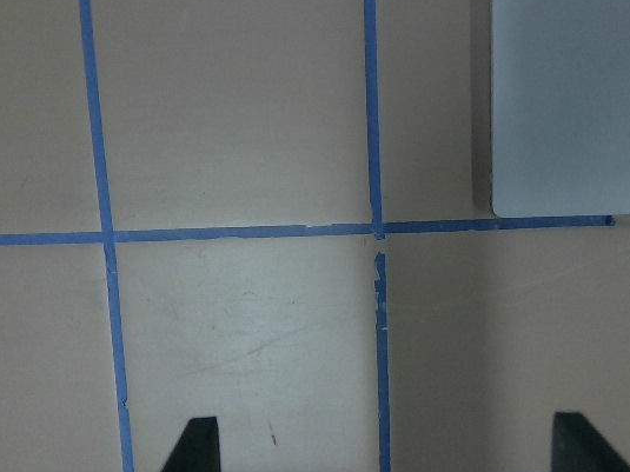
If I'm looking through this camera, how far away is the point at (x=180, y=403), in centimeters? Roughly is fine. 51 cm
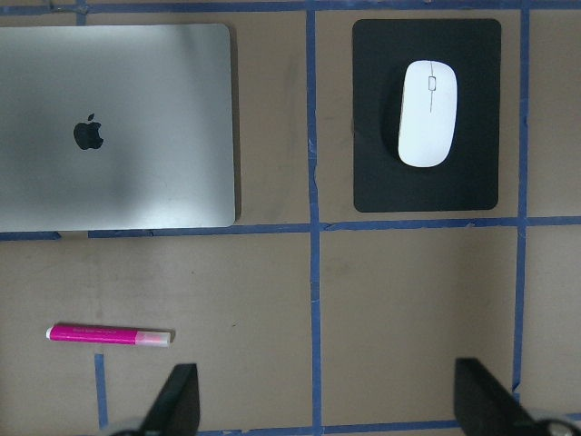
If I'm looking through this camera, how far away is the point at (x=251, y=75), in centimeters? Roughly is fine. 46 cm
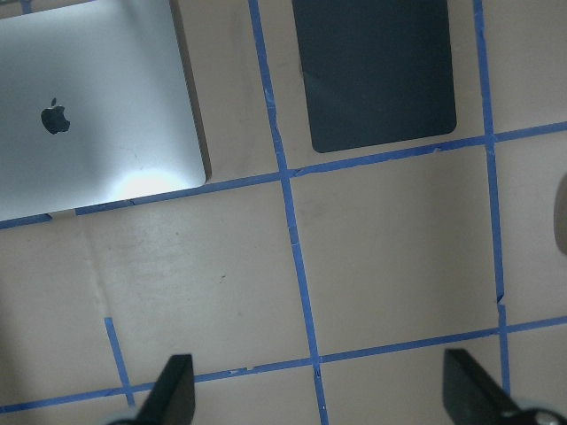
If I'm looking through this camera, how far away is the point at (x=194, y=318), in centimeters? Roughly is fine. 52 cm
